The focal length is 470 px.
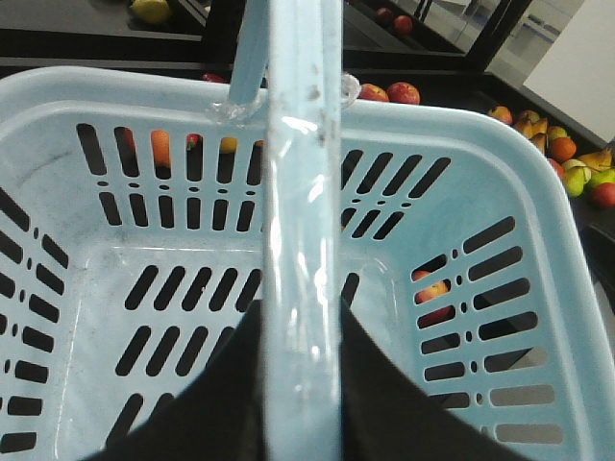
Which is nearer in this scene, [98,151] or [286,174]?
[286,174]

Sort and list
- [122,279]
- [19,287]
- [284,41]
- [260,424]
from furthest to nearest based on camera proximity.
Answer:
[122,279], [19,287], [284,41], [260,424]

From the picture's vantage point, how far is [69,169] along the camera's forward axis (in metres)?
0.249

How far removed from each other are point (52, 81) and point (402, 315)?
259 mm

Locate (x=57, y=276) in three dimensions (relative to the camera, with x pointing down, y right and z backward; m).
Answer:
(0.038, -0.141, -0.286)

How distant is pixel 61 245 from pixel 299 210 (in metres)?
0.246

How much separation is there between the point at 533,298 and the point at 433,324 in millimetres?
97

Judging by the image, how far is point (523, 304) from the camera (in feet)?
0.773

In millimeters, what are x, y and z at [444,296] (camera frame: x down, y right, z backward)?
(53, 94, -300)

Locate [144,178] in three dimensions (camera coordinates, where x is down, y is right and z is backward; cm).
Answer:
(-1.9, -8.4, -26.6)

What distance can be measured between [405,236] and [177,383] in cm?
17.8

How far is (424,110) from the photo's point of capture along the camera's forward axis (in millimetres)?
235

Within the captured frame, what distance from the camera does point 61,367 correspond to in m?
0.282

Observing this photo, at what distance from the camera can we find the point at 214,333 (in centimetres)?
31.4

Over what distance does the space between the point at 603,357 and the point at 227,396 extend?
0.621 ft

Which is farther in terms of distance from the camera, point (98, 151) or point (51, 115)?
point (98, 151)

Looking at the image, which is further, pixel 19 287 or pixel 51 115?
pixel 19 287

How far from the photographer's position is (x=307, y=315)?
0.261ft

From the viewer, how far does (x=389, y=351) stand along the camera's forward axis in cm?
32.9

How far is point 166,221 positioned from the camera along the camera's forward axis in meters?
0.320

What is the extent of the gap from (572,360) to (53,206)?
26.7cm

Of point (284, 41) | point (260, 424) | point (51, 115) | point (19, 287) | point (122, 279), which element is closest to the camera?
point (260, 424)

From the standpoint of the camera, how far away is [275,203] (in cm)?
8.8
